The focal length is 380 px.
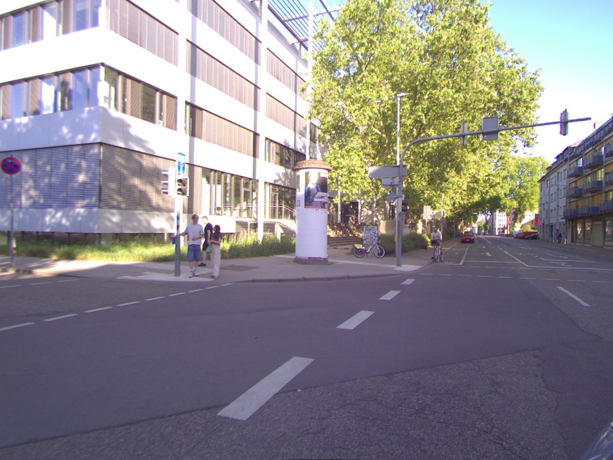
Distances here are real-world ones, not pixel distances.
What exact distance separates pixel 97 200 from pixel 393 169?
14.3 m

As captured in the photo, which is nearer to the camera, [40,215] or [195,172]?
[40,215]

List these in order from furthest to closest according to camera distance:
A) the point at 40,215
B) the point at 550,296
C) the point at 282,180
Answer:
the point at 282,180, the point at 40,215, the point at 550,296

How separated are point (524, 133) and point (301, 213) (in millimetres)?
15172

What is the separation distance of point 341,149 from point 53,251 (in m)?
14.5

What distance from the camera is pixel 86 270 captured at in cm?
1232

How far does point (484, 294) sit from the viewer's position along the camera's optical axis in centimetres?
873

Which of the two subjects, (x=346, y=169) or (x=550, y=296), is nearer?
(x=550, y=296)

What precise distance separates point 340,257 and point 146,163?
39.5 feet

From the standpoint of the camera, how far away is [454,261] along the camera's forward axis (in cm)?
1939

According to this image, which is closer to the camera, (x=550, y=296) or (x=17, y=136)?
(x=550, y=296)

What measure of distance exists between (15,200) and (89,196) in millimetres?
5772

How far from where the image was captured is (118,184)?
19868 mm

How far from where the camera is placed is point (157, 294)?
8.45 meters

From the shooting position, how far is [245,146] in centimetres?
3034

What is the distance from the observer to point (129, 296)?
26.7ft

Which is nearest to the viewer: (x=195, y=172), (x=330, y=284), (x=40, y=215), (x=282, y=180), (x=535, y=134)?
(x=330, y=284)

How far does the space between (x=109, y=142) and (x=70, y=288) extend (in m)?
12.3

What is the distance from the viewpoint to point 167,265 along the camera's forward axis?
13.6 meters

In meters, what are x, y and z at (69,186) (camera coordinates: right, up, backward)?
(-11.98, 2.10, -19.80)

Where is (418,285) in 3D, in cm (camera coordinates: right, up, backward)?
(304, -145, -1020)

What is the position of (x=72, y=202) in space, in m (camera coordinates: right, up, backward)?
(-11.74, 1.31, -19.67)

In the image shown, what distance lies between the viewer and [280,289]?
9452 millimetres
